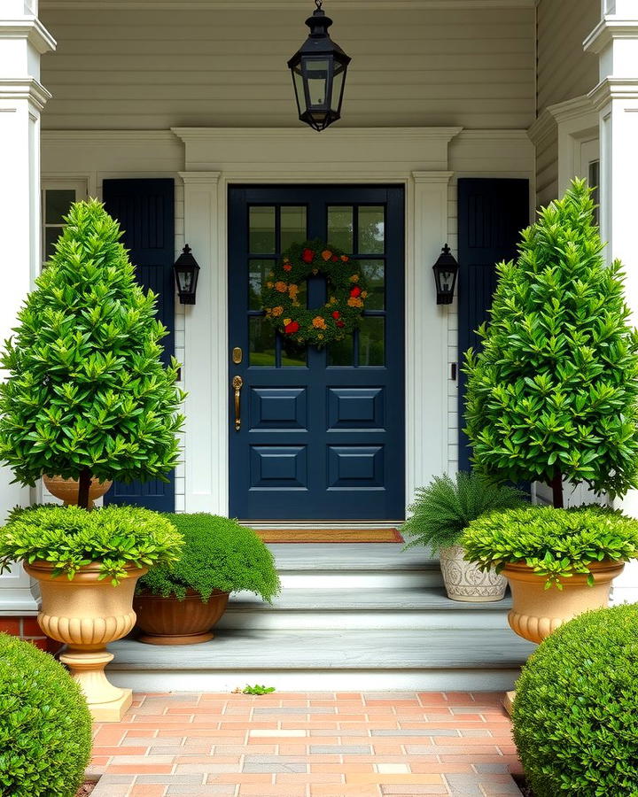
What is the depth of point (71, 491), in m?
5.195
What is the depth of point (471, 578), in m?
5.246
